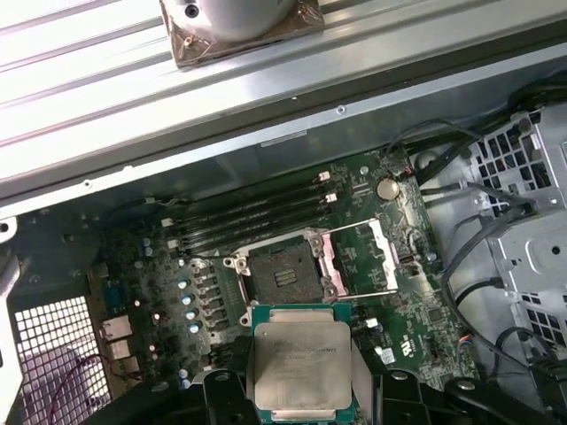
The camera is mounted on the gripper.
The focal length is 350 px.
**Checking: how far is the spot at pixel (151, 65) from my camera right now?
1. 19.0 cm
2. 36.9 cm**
2. 36.9 cm

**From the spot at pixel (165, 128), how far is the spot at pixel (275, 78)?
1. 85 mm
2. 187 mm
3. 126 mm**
3. 126 mm

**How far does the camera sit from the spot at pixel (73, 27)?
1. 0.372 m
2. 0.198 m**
1. 0.372 m

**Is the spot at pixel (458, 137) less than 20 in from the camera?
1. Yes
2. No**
1. Yes

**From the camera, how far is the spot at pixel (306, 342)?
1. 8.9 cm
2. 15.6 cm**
2. 15.6 cm

